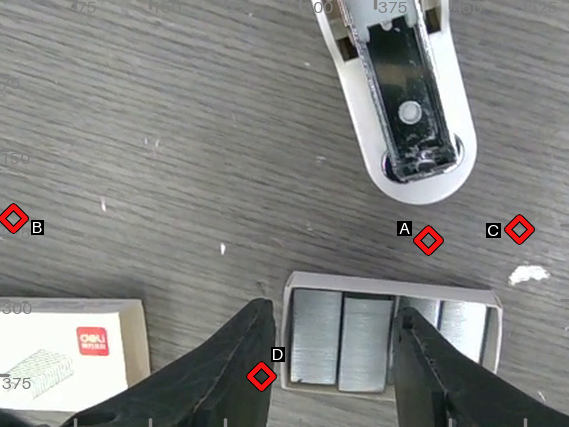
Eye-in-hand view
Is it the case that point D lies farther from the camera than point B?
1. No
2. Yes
1
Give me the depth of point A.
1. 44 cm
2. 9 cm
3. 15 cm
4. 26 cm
3
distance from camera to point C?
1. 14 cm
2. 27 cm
1
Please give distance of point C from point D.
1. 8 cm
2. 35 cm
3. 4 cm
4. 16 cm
1
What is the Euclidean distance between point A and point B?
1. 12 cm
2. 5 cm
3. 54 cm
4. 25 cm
1
